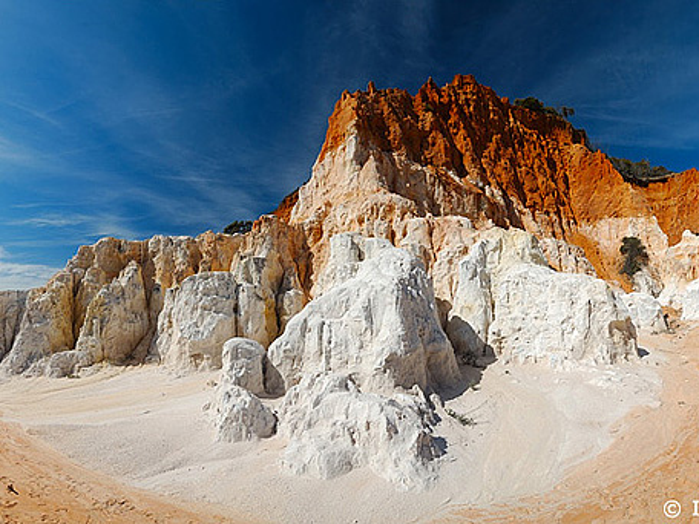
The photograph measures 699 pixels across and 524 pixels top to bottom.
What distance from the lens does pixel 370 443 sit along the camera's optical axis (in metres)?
8.48

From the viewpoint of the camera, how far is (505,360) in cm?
1494

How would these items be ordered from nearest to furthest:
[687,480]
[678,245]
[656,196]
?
[687,480]
[678,245]
[656,196]

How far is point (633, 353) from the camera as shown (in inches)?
545

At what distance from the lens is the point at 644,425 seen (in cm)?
967

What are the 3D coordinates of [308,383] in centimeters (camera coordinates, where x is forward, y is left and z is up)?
(1043, 81, -262)

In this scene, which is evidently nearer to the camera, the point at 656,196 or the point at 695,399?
the point at 695,399

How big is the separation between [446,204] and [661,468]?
32.9 meters

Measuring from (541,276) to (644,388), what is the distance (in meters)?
5.20

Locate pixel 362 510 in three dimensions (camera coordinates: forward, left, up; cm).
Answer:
(734, -24, -381)

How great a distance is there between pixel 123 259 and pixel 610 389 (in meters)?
23.8

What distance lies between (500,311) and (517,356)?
1.98 meters

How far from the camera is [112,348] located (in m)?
22.2

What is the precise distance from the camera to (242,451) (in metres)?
9.57

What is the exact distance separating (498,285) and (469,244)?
690 cm

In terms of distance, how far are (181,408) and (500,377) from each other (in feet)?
28.4

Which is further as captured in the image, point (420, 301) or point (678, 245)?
point (678, 245)

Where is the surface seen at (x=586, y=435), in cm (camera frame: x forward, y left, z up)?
(952, -500, -366)

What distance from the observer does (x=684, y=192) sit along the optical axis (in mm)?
45513

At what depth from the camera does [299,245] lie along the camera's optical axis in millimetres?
30862

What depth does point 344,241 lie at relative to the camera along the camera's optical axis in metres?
23.3

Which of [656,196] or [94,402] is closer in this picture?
[94,402]

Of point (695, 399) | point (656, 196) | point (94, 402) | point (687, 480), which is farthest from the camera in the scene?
point (656, 196)
